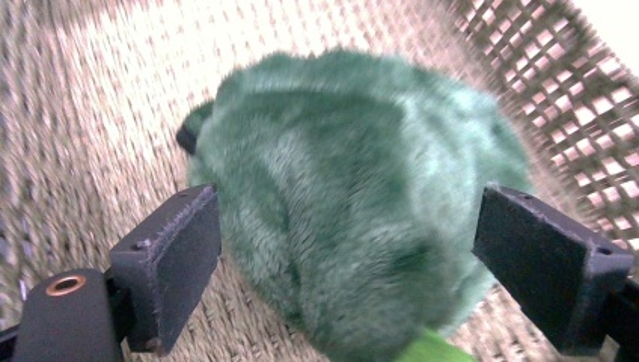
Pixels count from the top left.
Question: how far away is the spot at pixel (x=579, y=95) from the camera in this shot
Answer in mm.
Answer: Approximately 163 mm

Question: 430 mm: is the spot at pixel (x=519, y=39) farther than that from the camera?
Answer: No

Question: Between the spot at pixel (x=115, y=236) and the spot at pixel (x=73, y=50), which is further from where the shot was taken?
Answer: The spot at pixel (x=73, y=50)

Question: Is the spot at pixel (x=489, y=39) located more distant from the camera compared to the spot at pixel (x=526, y=302)?
Answer: Yes

Question: Please report the distance between the lens and the spot at pixel (x=146, y=189). Answer in mm.
Answer: Approximately 189 mm

Question: need distance the spot at pixel (x=73, y=50) to the spot at pixel (x=146, y=189)
Answer in mm.
Answer: Approximately 115 mm

